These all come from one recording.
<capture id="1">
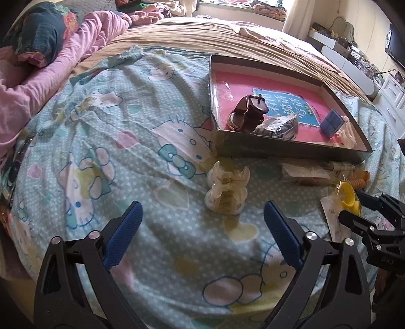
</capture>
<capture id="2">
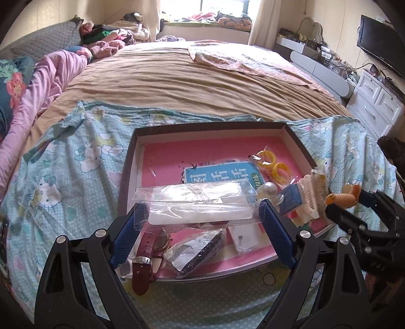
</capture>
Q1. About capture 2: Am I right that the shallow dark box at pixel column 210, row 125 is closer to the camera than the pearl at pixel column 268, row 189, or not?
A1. No

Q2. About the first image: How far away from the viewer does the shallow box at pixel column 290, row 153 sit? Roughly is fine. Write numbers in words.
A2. Sixteen centimetres

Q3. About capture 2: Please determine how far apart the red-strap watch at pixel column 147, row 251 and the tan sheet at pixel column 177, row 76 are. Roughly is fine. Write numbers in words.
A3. Fifty-four centimetres

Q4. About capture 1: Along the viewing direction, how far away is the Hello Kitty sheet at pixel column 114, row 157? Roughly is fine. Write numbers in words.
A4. Fifteen centimetres

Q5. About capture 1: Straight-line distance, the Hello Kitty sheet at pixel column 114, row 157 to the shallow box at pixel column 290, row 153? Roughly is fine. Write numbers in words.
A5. Twenty centimetres

